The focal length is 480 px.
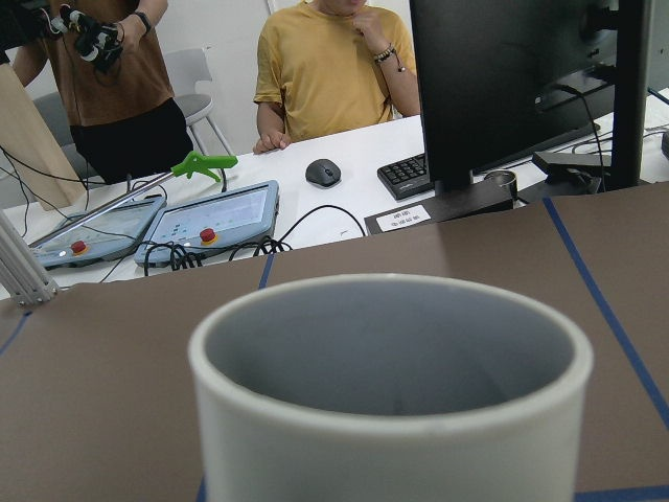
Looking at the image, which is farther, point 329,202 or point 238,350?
point 329,202

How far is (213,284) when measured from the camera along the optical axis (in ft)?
2.322

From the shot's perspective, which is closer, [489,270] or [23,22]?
[489,270]

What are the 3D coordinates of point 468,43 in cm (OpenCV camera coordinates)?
(17.1, -26.5, 62.2)

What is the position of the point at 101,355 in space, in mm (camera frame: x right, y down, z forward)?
(-310, 140, 640)

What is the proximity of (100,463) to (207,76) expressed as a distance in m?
2.022

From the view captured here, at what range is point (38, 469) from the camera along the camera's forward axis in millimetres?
511

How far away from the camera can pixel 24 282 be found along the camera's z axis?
76.6 centimetres

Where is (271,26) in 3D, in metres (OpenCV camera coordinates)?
(-0.209, -0.719, 1.560)

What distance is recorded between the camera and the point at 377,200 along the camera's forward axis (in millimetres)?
988

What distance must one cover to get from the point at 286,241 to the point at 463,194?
1.156 feet

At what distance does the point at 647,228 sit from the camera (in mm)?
561

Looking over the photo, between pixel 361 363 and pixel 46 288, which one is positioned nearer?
pixel 361 363

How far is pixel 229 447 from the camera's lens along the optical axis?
0.257ft

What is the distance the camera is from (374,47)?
1440 millimetres

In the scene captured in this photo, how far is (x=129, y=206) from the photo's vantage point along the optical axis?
122.6 cm

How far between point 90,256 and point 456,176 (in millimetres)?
794

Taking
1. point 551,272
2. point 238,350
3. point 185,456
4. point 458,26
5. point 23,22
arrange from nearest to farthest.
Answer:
point 238,350 → point 185,456 → point 551,272 → point 458,26 → point 23,22

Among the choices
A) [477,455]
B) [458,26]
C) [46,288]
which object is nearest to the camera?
[477,455]

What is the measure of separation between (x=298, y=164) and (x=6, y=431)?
0.855m

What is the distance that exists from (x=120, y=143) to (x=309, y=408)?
5.880 feet

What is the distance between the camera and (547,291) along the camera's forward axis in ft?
1.720

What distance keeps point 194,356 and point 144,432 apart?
48.9 centimetres
